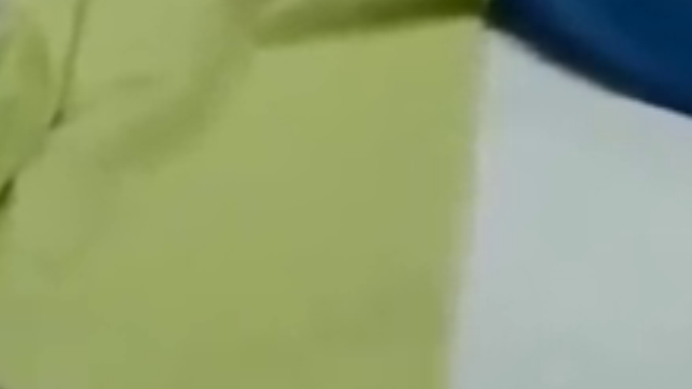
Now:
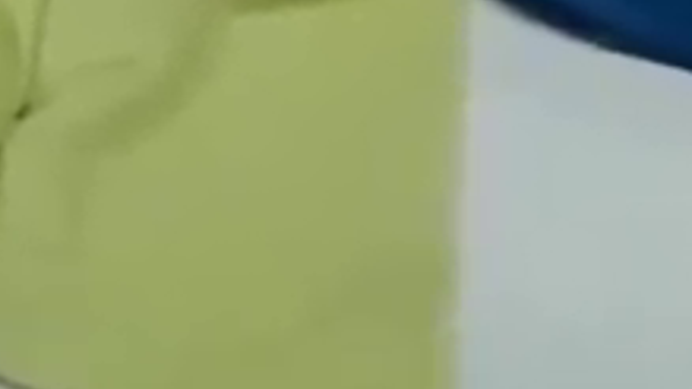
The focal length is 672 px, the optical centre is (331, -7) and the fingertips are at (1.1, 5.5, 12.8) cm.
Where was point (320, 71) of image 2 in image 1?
[338, 104]
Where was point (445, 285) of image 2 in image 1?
[447, 318]
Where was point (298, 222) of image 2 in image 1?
[307, 255]
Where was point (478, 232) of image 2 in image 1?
[485, 273]
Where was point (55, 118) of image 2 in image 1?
[81, 132]
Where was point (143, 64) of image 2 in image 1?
[168, 83]
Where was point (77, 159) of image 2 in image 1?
[98, 176]
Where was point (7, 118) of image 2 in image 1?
[37, 130]
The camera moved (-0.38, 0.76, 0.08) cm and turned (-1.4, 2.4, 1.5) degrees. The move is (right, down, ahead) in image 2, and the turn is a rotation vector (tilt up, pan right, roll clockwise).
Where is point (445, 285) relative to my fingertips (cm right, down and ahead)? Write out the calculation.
In image 1: (447, 318)
Lens distortion: too large to triangulate
Depth by eye: about 22.1 cm
Right of the camera: about 4.0 cm
Down from the camera: about 10.4 cm
From the fingertips = (right, down, depth) - fingertips = (4.0, 10.4, 22.1) - (1.1, 5.5, 12.8) = (2.9, 4.9, 9.3) cm
If I closed now, would that point be between the fingertips? no
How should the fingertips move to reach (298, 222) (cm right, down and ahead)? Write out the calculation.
In image 1: (307, 255)
Lens distortion: too large to triangulate
Depth by eye: about 24.8 cm
Right of the camera: about -1.3 cm
Down from the camera: about 8.8 cm
From the fingertips = (right, down, depth) - fingertips = (-1.3, 8.8, 24.8) - (1.1, 5.5, 12.8) = (-2.4, 3.3, 12.0) cm
If I closed now, would that point be between the fingertips? no
